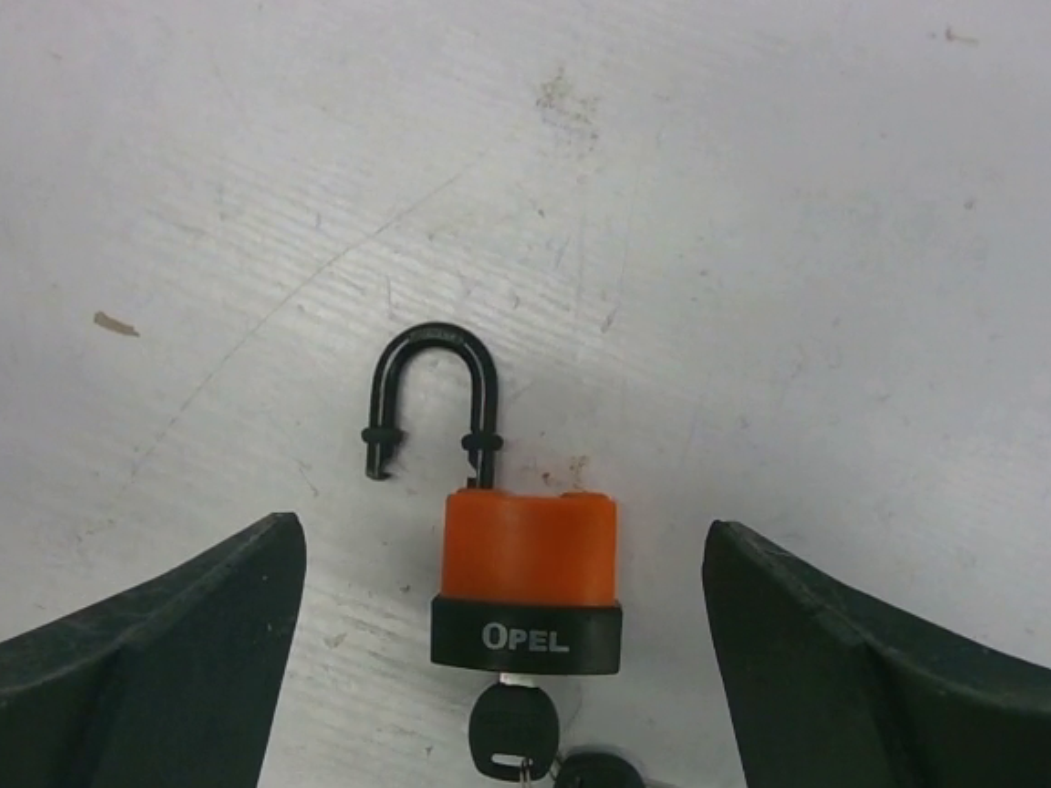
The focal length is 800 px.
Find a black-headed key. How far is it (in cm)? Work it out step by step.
Position in the image: (515, 725)
Edge pixels: (469, 731), (559, 731)
Span in the image = 559 - 469 = 90 px
Real span ≈ 2.2 cm
Depth = focal length * real span / span in the image = 800 * 2.2 / 90 = 19.6 cm
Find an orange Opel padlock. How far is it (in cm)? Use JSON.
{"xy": [526, 610], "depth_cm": 18.6}
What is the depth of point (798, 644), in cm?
10.1
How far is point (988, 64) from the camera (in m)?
0.203
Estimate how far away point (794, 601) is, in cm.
10.2
